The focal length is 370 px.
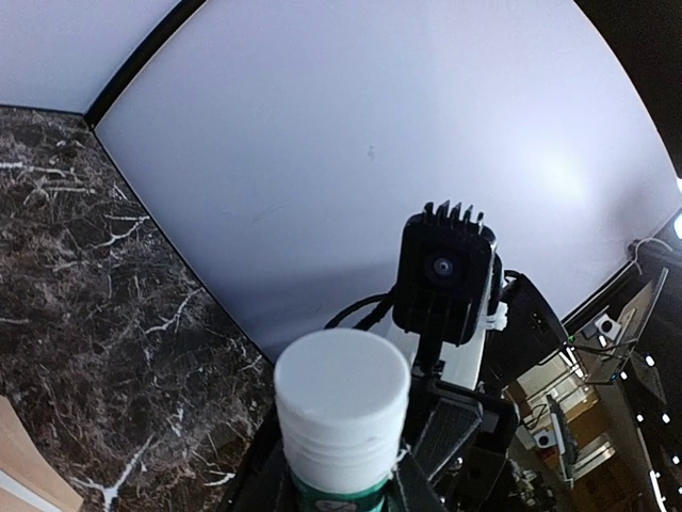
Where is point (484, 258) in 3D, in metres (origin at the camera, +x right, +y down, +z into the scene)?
(0.055, 0.000, 0.125)

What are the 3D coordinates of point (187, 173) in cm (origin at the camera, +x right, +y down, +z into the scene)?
(-29.8, -17.3, 70.0)

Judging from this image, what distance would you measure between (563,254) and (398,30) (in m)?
0.528

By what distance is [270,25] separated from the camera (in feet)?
2.011

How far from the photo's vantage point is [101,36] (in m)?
0.520

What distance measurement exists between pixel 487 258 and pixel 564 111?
0.641 metres

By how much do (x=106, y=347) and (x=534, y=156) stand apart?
74.8 cm

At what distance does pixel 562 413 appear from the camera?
54.9cm

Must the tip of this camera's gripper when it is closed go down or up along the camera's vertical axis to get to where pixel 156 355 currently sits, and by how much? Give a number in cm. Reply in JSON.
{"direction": "down", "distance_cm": 8.1}

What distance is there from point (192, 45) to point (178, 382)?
65.1 centimetres

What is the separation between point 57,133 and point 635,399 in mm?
6470

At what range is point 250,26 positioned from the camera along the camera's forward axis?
0.619 metres

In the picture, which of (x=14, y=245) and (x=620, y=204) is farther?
(x=620, y=204)

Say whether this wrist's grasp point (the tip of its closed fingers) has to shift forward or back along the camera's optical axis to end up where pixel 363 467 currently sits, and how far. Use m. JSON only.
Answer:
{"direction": "back", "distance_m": 0.033}

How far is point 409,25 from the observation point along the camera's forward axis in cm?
57.5

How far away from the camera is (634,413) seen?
3802 mm

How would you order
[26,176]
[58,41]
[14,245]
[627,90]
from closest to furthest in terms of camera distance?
1. [14,245]
2. [26,176]
3. [58,41]
4. [627,90]

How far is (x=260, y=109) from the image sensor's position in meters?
0.652

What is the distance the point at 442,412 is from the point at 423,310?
0.135ft

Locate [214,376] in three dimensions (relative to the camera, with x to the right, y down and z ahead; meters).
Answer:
(-0.181, 0.183, 0.527)

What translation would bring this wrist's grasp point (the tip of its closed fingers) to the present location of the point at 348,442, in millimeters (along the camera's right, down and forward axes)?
(0, -24, -37)

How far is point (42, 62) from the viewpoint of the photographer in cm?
44.6

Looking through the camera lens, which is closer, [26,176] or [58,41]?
[26,176]

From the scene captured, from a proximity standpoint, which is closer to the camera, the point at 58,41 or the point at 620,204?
the point at 58,41

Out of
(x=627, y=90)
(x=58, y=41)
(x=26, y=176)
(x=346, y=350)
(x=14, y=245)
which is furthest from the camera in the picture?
(x=627, y=90)

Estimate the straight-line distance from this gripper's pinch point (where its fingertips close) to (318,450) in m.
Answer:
0.041

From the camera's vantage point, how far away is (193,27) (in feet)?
2.082
